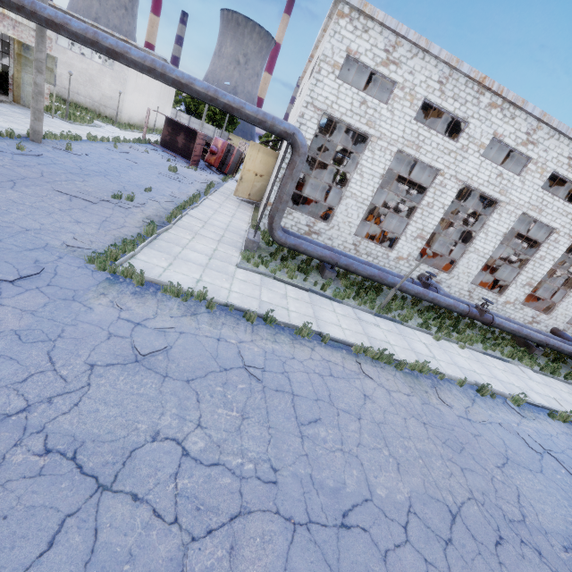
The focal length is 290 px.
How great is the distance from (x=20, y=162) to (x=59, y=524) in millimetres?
13845

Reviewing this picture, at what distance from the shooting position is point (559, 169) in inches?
645

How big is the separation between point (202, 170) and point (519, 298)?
28355 mm

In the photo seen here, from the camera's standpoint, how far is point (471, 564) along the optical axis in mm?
4457

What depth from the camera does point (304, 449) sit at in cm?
507

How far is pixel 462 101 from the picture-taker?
1468 centimetres

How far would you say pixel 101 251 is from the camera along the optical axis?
26.3 feet

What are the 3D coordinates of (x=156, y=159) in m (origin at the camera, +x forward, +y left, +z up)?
(23.39, 10.56, 10.34)

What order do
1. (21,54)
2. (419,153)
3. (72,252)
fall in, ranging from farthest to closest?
(21,54), (419,153), (72,252)

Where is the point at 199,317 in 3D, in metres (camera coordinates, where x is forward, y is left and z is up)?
(7.20, 2.17, -0.80)

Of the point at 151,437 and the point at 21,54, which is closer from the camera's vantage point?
the point at 151,437

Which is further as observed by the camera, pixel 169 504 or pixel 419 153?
pixel 419 153

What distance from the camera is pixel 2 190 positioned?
8.82m

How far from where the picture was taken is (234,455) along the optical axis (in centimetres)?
447

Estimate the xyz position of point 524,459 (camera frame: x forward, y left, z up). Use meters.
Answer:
(7.40, -6.16, -4.50)

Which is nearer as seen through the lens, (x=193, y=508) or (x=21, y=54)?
(x=193, y=508)

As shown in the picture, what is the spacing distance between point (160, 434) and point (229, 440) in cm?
106

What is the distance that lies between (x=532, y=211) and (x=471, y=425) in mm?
16106

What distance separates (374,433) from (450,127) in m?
26.4

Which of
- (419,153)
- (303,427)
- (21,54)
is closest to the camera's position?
(303,427)

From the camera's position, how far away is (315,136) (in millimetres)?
30469

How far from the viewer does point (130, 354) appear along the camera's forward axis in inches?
211

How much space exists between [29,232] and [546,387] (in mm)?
20072
